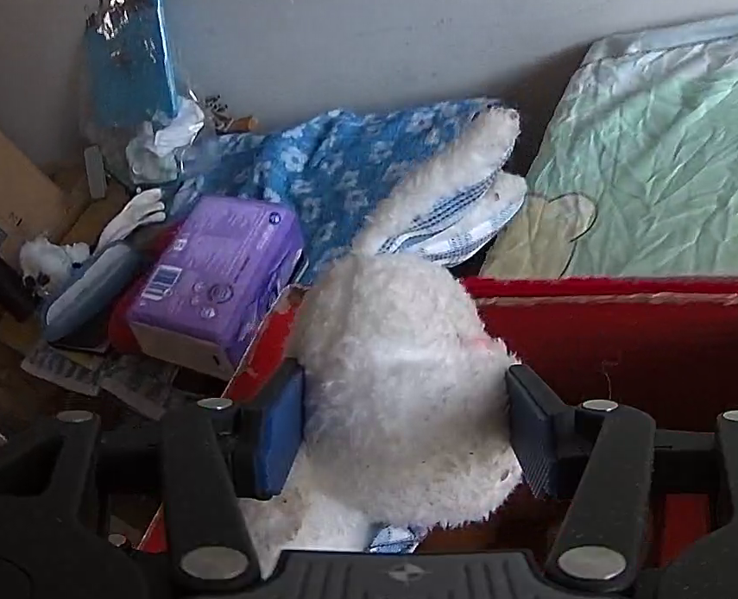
Looking at this photo, what's the depth of the blue pouch at (85, 299) in cm? Round it. Answer in JSON. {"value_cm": 70}
Depth of the blue flowered cloth at (344, 167) from the viewer in cm? Round it. Answer in JSON. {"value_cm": 68}
Between pixel (663, 300) and pixel (94, 53), which is at greater depth? Answer in JSON. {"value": "pixel (94, 53)"}
depth of the red box at (704, 340)
Measure in cm. Round it. Answer in JSON. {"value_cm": 22}
Not the pixel distance, the real one: how far is the red box at (704, 340) from the blue pouch at (85, 299) in cm? Round it. Answer in JSON. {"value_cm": 66}
What's the camera depth reading for pixel (65, 152) in cm? Round it. Answer in JSON. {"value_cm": 143}
If I'm looking through this camera, how far away is pixel (550, 257) in cm? Round it. Answer in JSON. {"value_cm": 43}
Checking: how far is pixel (324, 562) from my camera right now in cm? Round it. Answer in JSON. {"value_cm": 6}
